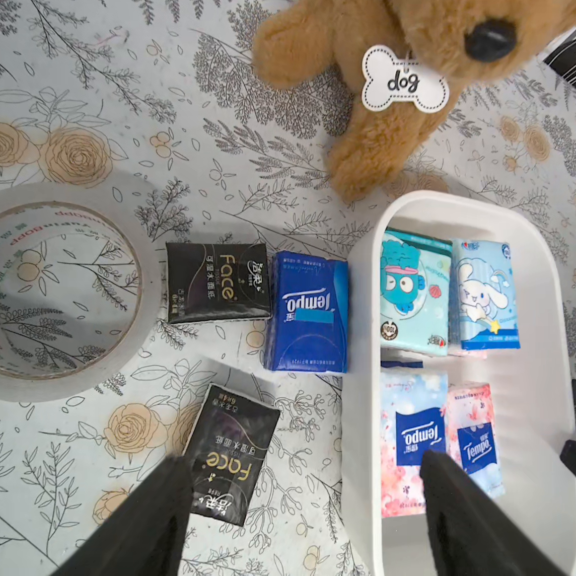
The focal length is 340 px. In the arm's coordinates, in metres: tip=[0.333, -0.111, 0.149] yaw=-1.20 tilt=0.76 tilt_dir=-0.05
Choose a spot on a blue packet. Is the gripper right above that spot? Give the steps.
Blue packet: pixel (309, 322)
Spot straight below the gripper: (228, 408)
Error right in the picture: about 0.049 m
Error up in the picture: about 0.049 m
Picture right, in the arm's axes = (cos(yaw), sin(yaw)) = (cos(-1.20), sin(-1.20)) = (0.362, -0.932)
Picture up, in the arm's axes = (-sin(yaw), cos(yaw)) = (0.932, 0.362)
Move = error right * picture right + error up * picture up = 0.049 * (0.362, -0.932) + 0.049 * (0.932, 0.362) = (0.063, -0.028) m
New position = tip + move = (0.333, -0.111) + (0.063, -0.028) = (0.396, -0.139) m
Distance to move = sqrt(0.063^2 + (-0.028)^2) = 0.069 m
Lined up (within 0.02 m)? 0.069 >= 0.02, so no
